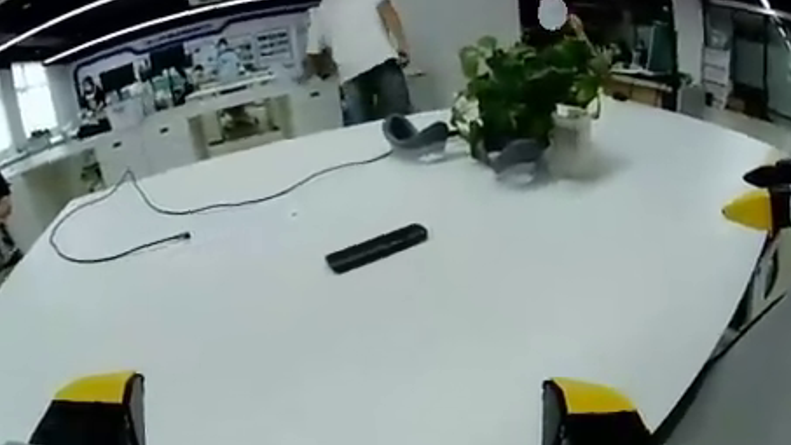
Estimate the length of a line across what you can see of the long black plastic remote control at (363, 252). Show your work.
Physical span ≈ 14.9 cm
Endpoints: (328, 266), (427, 230)
Span in pixels = √((427 - 328)² + (266 - 230)²) = 105 px
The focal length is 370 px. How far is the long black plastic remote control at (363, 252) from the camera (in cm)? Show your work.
Distance from the camera = focal length × physical span / span in pixels = 370 × 14.9 / 105 = 52.5 cm
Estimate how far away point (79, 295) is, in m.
0.474
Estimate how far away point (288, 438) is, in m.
0.255
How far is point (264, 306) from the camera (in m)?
0.427
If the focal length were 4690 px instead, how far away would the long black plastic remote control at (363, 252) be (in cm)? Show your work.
Distance from the camera = focal length × physical span / span in pixels = 4690 × 14.9 / 105 = 665.5 cm
